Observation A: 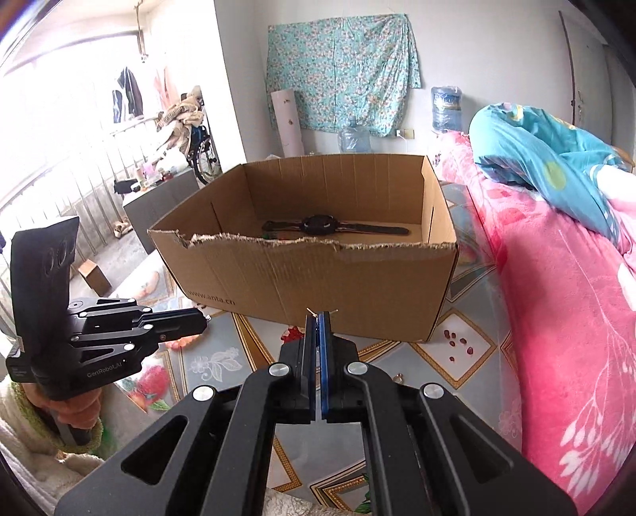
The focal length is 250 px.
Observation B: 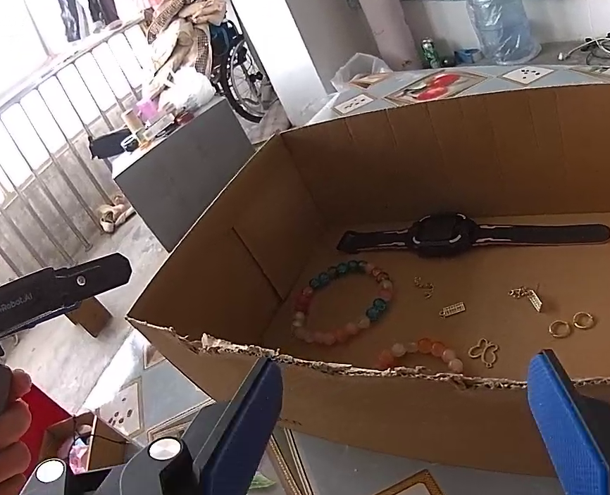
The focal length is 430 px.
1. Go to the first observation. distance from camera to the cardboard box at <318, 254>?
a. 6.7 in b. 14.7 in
a
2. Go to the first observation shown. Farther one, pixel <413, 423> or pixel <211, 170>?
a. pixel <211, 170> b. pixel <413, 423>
a
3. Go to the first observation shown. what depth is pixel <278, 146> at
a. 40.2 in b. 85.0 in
b
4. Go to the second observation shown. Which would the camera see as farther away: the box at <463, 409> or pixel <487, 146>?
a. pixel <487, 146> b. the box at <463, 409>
a
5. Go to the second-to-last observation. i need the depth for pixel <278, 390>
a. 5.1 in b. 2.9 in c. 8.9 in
b
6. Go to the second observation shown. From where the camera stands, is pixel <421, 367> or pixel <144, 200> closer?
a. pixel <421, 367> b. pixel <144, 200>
a
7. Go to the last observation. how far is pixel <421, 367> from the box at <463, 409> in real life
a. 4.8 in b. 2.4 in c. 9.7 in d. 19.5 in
a
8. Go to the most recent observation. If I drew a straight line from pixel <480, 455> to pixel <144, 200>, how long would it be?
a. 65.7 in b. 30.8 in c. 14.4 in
a
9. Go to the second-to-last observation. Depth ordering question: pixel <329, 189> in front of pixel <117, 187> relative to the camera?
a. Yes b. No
a
